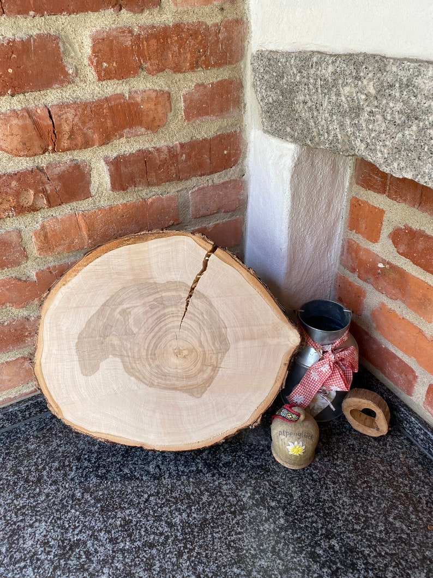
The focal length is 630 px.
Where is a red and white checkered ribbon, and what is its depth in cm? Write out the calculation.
Position in the image: (326, 370)
Edges: (295, 403), (352, 345)
Size in the image = √((352 − 295)² + (403 − 345)²) = 81 px
Physical size ≈ 12.6 cm
Depth = focal length × physical size ÷ size in the image = 630 × 12.6 ÷ 81 = 98.0 cm
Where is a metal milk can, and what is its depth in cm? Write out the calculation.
Position in the image: (319, 342)
Edges: (316, 419), (328, 301)
Size in the image = √((328 − 316)² + (419 − 301)²) = 119 px
Physical size ≈ 19.1 cm
Depth = focal length × physical size ÷ size in the image = 630 × 19.1 ÷ 119 = 101.1 cm
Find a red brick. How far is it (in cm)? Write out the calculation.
Position in the image: (104, 225)
Edges: (34, 241), (177, 207)
Size in the image = √((177 − 34)² + (241 − 207)²) = 147 px
Physical size ≈ 22.5 cm
Depth = focal length × physical size ÷ size in the image = 630 × 22.5 ÷ 147 = 96.4 cm
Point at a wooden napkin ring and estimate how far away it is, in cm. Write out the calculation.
Position in the image: (364, 419)
Edges: (347, 393), (386, 431)
Size in the image = √((386 − 347)² + (431 − 393)²) = 54 px
Physical size ≈ 8.6 cm
Depth = focal length × physical size ÷ size in the image = 630 × 8.6 ÷ 54 = 100.3 cm
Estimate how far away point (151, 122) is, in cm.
92.4
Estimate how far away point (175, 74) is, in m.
0.910
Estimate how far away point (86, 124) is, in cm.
88.3
